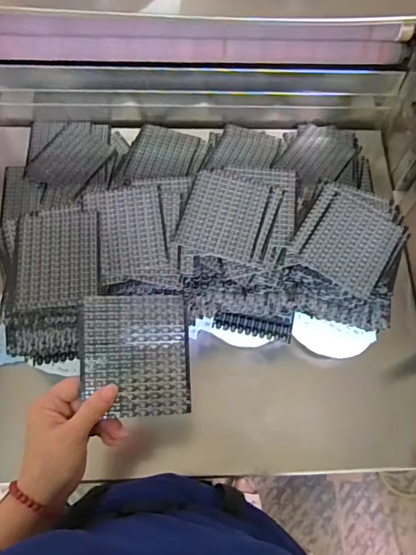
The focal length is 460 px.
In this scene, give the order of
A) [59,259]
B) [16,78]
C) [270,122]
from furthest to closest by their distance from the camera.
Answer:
[270,122] → [16,78] → [59,259]

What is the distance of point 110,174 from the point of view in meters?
0.788

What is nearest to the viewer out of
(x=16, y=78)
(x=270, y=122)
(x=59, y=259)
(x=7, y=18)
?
(x=59, y=259)

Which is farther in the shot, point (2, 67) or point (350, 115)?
point (350, 115)

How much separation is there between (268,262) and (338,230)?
0.103 meters

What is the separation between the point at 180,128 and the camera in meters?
0.832

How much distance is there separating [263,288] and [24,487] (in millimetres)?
347

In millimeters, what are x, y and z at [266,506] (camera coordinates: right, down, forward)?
(168, 659, 1266)

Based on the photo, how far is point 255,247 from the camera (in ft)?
1.882

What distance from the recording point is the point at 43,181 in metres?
0.777

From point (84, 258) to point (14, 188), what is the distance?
0.288 metres

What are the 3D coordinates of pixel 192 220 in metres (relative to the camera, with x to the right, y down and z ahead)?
(-0.019, -0.072, 0.589)

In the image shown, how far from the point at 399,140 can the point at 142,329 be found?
1.908ft

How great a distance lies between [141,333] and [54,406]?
0.104 metres

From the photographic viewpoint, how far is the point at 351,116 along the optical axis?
871 millimetres

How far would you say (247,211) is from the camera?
597mm

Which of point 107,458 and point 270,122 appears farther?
point 270,122

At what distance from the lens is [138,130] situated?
2.732 feet

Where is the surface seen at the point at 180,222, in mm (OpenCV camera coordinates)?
(-34, -69, 589)

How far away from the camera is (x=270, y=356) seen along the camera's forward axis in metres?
0.723

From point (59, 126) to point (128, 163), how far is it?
0.463 feet

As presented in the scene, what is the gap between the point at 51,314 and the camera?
0.564 meters

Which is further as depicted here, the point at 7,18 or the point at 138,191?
the point at 7,18
